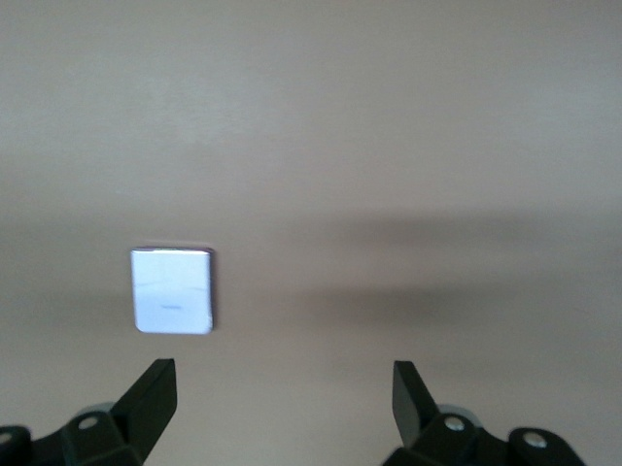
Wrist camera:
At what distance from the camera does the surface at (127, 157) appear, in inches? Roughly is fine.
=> 14 in
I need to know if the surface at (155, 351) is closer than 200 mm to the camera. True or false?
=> false
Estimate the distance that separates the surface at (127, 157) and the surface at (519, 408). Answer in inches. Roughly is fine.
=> 19 in
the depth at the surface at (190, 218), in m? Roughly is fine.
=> 0.37 m
